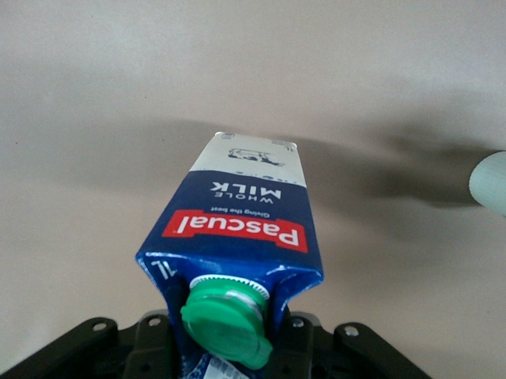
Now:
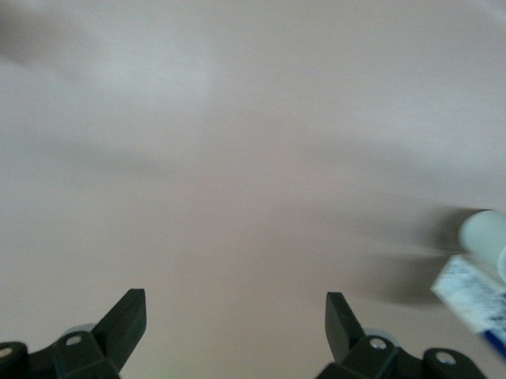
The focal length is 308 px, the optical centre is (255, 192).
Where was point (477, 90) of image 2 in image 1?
out of view
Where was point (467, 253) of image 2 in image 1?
[472, 205]
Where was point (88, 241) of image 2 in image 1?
[36, 207]
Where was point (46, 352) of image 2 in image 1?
on the gripper
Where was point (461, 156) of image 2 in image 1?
[466, 84]
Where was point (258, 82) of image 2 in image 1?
[210, 0]
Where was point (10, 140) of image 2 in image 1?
out of view
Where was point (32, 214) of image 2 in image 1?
out of view
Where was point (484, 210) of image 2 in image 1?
[494, 152]
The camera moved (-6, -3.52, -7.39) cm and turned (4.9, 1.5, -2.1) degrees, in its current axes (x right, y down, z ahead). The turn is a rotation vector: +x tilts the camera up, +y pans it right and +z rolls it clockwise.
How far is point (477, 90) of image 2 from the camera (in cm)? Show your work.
Same point in image 1: out of view, so can't triangulate
Estimated depth ≈ 43.1 cm
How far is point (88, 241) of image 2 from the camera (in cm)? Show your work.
Same point in image 1: (36, 207)
Lens distortion: small
Corrected for the turn = (36, 207) rotated by (-4.9, -1.5, 2.1) degrees = (21, 226)
Disparity in x = 21 − 88 = -67 px
Pixels from centre = 21 − 255 = -234 px
Depth = (focal length × move right − pixels from centre × move ahead) ÷ disparity = (308 × (-6) − (-234) × (-7.39)) ÷ (-67) = (-1848 − 1729.26) ÷ (-67) = -3577.26 ÷ (-67) = 53.4 cm
